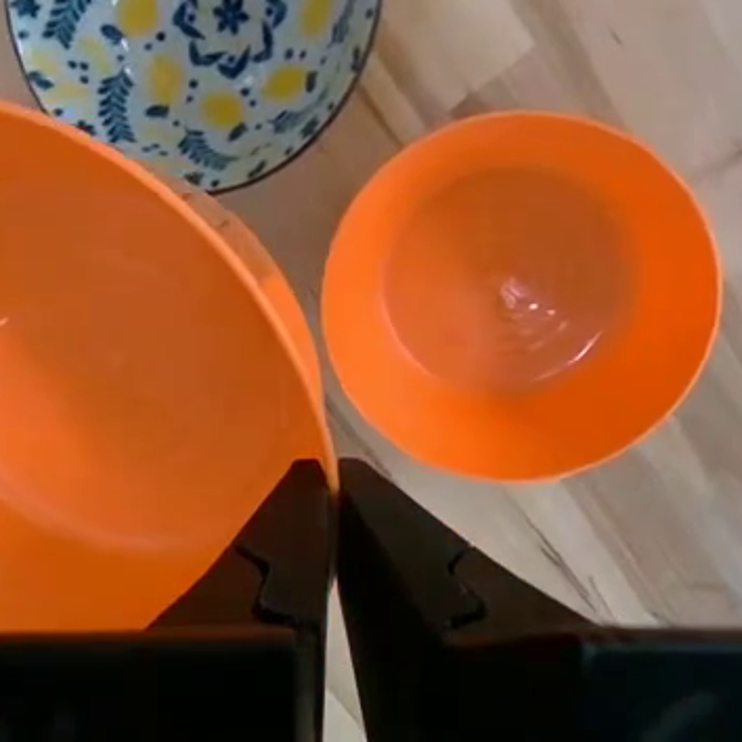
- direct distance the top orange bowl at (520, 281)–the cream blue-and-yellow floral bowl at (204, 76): 138 millimeters
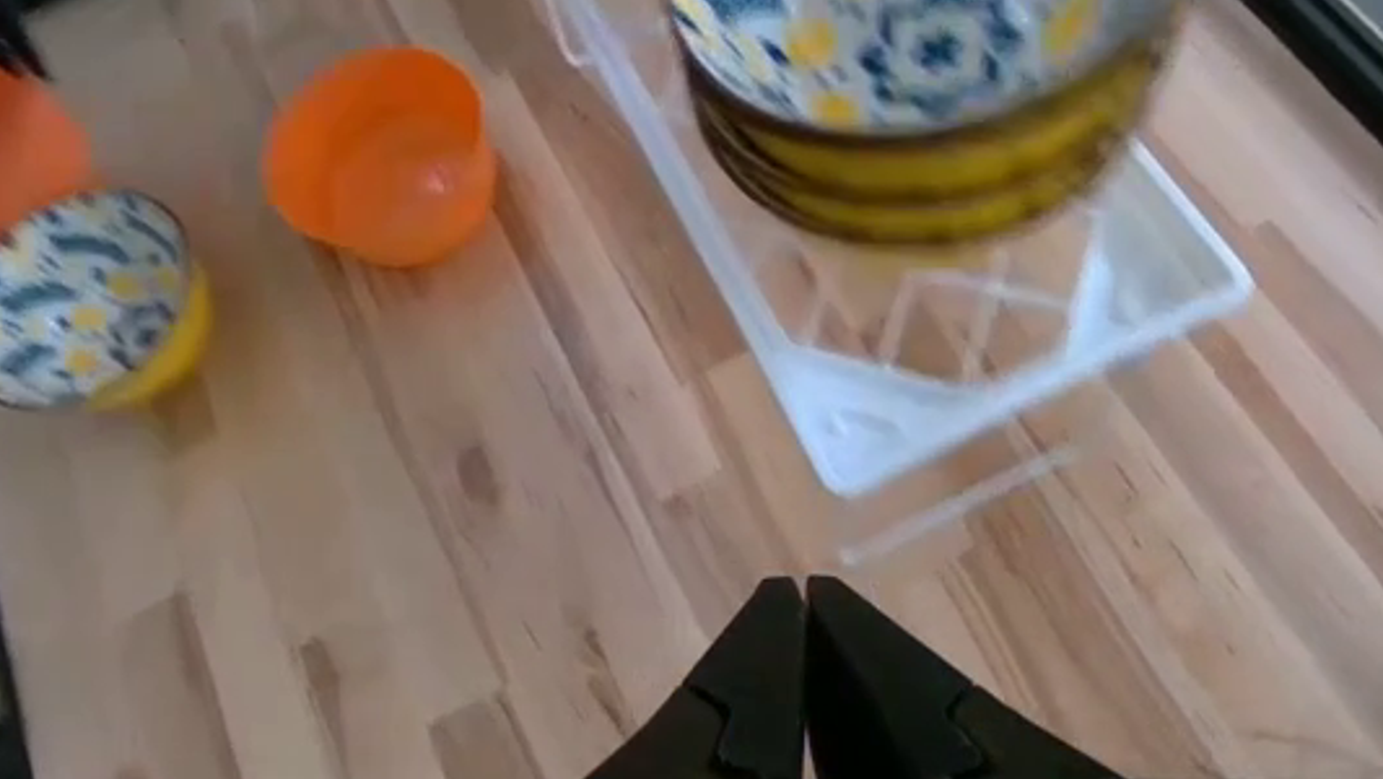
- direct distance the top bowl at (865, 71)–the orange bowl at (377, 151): 349 millimeters
